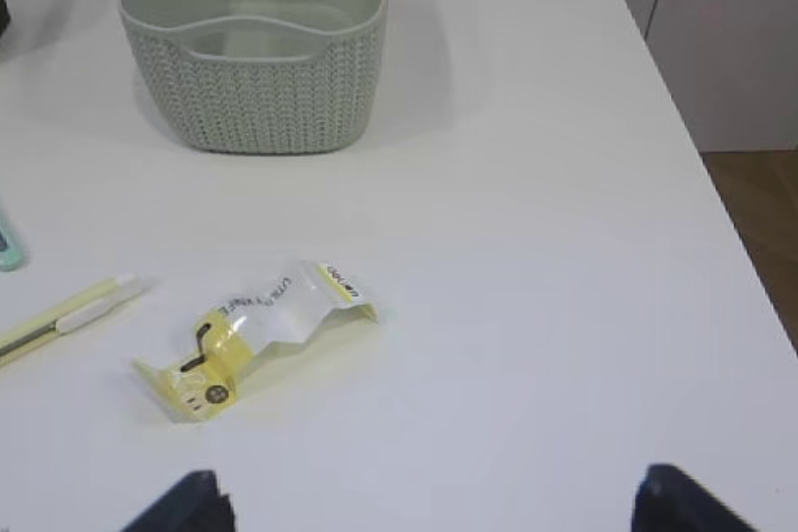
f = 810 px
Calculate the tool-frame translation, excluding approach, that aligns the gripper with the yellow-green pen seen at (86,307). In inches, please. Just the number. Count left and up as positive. [6.6, -3.6]
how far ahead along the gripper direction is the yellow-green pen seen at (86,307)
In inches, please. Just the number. 11.2
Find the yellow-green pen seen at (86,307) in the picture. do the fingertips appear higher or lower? lower
